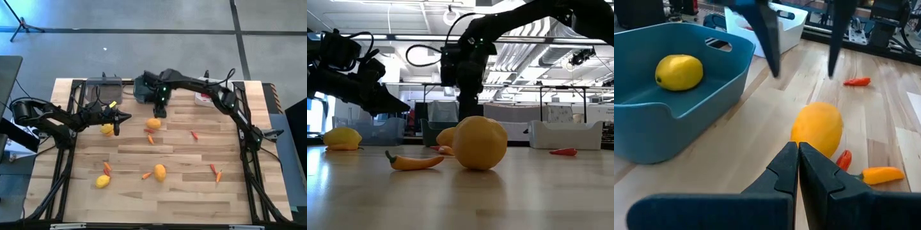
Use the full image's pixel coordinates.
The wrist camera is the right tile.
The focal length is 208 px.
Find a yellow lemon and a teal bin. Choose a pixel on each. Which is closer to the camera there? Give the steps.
Yellow lemon: at (680, 70), depth ≈ 27.8 cm
Teal bin: at (650, 121), depth ≈ 15.7 cm
Depths: 15.7 < 27.8
Closer to the camera: teal bin
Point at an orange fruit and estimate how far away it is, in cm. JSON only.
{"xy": [817, 127], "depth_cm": 20.4}
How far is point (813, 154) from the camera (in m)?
0.09
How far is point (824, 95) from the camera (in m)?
0.36
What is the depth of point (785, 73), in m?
0.41
